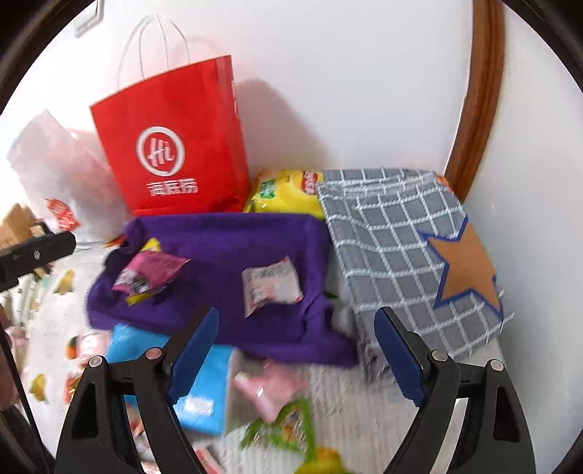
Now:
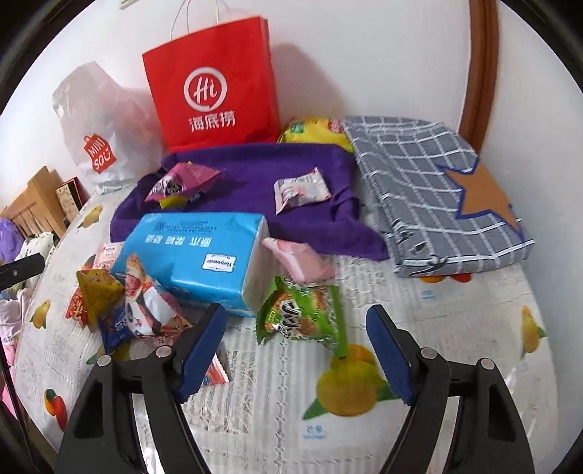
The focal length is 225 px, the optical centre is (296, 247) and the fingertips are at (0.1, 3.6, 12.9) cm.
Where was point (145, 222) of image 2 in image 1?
[120, 340]
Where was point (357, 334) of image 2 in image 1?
[326, 439]
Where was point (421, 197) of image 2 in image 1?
[399, 289]
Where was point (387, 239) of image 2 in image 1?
[358, 345]
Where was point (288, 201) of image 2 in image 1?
[257, 305]
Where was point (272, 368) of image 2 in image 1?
[256, 469]
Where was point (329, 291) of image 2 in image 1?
[299, 415]
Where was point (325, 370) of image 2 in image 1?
[299, 466]
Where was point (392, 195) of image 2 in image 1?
[367, 305]
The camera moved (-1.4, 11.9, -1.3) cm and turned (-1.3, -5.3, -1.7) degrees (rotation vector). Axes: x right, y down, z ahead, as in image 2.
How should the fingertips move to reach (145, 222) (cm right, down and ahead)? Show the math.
In image 1: (120, 340)
Lens distortion: too large to triangulate
Estimated depth ~ 20.7 cm
Right of the camera ~ -16.7 cm
Down from the camera ~ -2.8 cm
Offset = (right, down, depth) - fingertips = (-16.7, -2.8, 20.7) - (0.1, 3.6, 12.9) = (-16.8, -6.4, 7.8) cm
Between the fingers? no
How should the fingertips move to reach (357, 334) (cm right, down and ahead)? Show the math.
In image 1: (326, 439)
Lens distortion: too large to triangulate
Estimated depth ~ 18.3 cm
Right of the camera ~ 5.5 cm
Down from the camera ~ 7.7 cm
Offset = (right, down, depth) - fingertips = (5.5, 7.7, 18.3) - (0.1, 3.6, 12.9) = (5.4, 4.1, 5.4) cm
Between the fingers? no
